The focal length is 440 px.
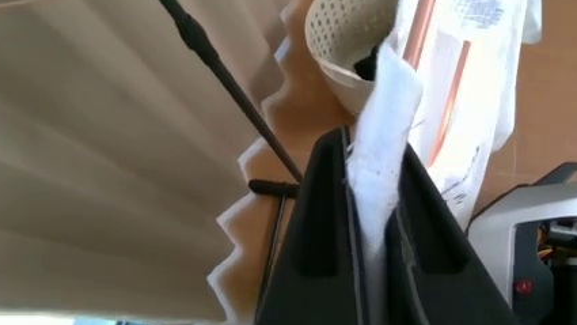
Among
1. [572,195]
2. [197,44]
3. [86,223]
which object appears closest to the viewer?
[197,44]

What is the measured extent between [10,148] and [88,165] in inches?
6.81

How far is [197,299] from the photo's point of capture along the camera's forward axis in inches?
44.70

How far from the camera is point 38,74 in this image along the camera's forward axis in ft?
2.143

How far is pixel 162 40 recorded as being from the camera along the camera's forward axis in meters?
0.901

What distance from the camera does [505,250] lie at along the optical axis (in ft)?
2.970

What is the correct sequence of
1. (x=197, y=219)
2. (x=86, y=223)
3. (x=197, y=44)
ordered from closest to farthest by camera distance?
1. (x=197, y=44)
2. (x=86, y=223)
3. (x=197, y=219)

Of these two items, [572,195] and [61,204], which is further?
[572,195]

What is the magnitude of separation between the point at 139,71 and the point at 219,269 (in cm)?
66.6

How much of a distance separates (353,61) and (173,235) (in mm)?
796

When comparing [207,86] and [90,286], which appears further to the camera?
[207,86]

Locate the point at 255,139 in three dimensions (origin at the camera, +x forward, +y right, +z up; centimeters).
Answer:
(138.0, -9.8, 7.2)

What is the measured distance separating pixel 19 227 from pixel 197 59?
49.5 cm

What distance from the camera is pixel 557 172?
0.959 meters

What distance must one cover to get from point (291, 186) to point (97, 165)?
61.2 centimetres

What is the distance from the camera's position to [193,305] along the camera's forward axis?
1.099 meters

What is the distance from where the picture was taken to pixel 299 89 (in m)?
1.459

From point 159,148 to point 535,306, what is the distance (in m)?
0.841

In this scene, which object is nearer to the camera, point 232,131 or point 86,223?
point 86,223

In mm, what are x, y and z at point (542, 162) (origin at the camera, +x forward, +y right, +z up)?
(1174, 703, 1)

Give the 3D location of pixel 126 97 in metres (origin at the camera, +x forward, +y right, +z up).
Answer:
(0.793, -0.277, 0.113)

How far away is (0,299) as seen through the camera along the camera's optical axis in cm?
61.1

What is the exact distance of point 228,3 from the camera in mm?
1081
